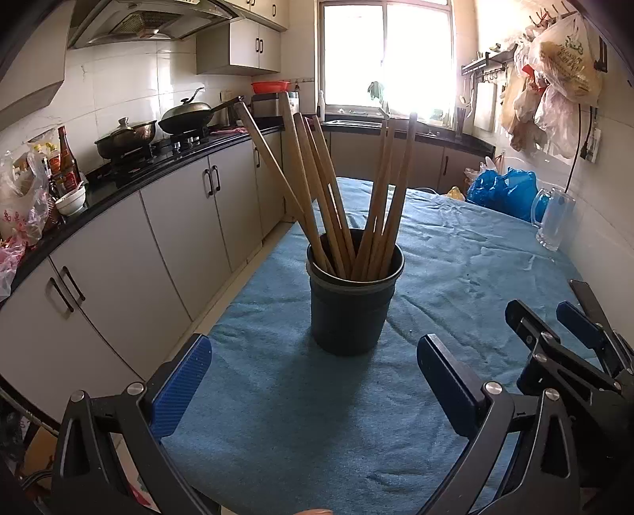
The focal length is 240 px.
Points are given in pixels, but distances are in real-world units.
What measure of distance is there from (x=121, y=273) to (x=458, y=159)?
5.918 feet

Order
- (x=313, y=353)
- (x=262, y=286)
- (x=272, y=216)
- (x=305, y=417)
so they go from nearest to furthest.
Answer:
1. (x=305, y=417)
2. (x=313, y=353)
3. (x=262, y=286)
4. (x=272, y=216)

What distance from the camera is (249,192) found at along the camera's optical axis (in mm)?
1346

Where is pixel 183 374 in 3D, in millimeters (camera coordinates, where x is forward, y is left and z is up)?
(78, 52, -43)

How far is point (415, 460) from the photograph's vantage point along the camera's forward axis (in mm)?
138

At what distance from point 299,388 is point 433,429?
0.130 m

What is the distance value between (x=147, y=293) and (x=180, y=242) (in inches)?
10.27

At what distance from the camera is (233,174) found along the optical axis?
1147mm

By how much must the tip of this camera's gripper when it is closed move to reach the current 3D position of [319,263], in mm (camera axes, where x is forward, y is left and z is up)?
(67, -4, 36)

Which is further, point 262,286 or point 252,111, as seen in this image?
point 252,111

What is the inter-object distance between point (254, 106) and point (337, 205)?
1657mm

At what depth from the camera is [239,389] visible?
0.195m

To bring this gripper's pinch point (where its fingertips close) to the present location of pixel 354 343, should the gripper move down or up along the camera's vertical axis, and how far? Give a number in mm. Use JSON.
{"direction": "down", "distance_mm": 38}

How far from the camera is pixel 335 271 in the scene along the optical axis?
22.7 cm

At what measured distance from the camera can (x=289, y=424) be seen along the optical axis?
0.562 feet

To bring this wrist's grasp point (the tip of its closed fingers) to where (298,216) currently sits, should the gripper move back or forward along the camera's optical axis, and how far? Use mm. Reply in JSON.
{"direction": "forward", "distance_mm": 55}

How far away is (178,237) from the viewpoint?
88.0cm

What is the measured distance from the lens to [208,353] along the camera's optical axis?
0.338 feet

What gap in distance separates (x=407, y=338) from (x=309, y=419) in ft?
0.451

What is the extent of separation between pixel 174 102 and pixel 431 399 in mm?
1798

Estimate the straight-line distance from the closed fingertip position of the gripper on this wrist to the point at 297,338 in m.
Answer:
0.123

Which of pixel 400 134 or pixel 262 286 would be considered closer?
pixel 262 286

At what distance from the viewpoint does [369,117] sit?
171.3 cm

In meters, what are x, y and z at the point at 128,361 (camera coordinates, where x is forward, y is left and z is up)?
(0.668, 0.707, -0.368)

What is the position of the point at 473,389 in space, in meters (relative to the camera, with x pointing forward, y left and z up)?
(0.062, -0.054, -0.042)

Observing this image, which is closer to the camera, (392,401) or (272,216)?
(392,401)

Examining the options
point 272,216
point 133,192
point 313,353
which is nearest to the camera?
point 313,353
